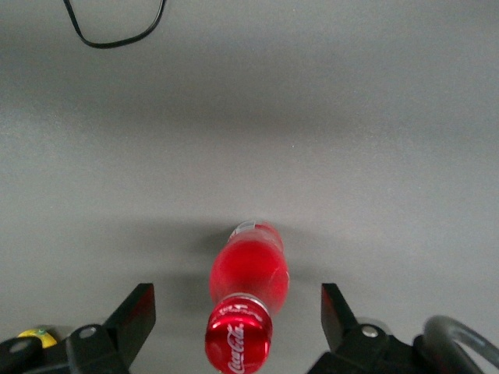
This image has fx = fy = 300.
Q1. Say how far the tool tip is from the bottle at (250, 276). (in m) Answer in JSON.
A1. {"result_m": 0.012}

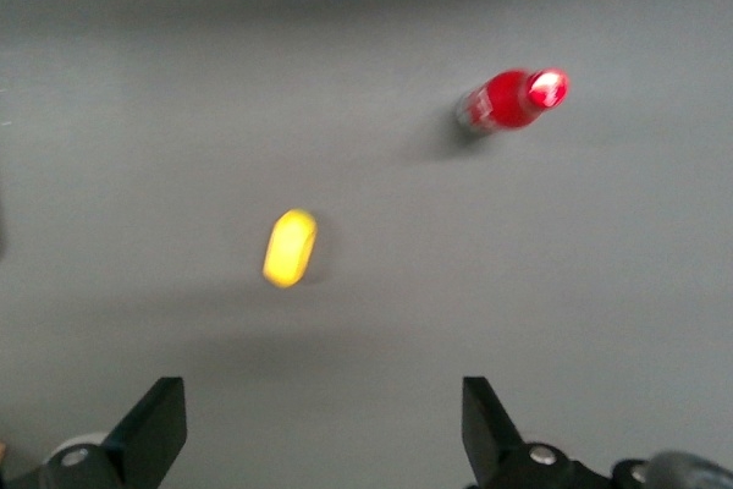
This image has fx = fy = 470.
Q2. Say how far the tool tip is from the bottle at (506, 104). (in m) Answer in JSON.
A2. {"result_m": 0.305}

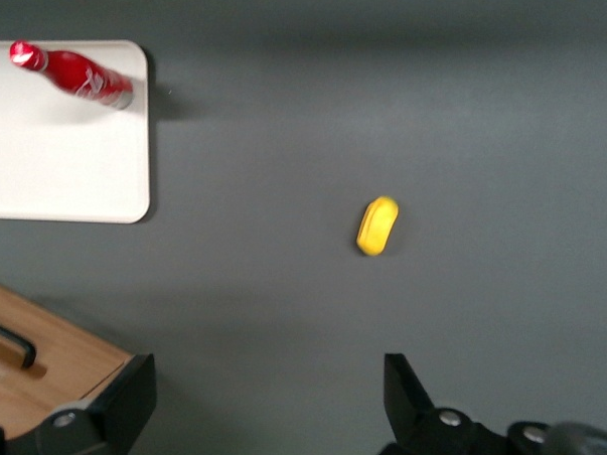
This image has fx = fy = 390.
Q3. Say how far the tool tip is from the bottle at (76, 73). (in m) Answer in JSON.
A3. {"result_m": 0.449}

